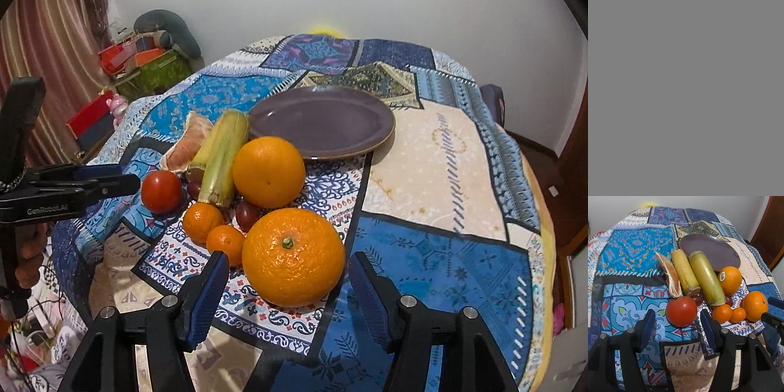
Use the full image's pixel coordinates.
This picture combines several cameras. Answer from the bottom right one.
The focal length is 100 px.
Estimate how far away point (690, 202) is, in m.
0.971
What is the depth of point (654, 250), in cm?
25.5
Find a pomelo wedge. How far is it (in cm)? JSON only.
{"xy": [669, 273], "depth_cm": 17.1}
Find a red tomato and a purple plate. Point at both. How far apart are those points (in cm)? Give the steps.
Red tomato: pixel (681, 311), depth ≈ 13.6 cm
Purple plate: pixel (712, 251), depth ≈ 28.9 cm
Offset in the image plane ≈ 17.8 cm
Depth offset = 28.9 - 13.6 = 15.3 cm
Distance = √(offset in the image plane² + depth offset²) = √(17.8² + 15.3²) = 23.5 cm
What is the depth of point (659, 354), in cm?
11.6
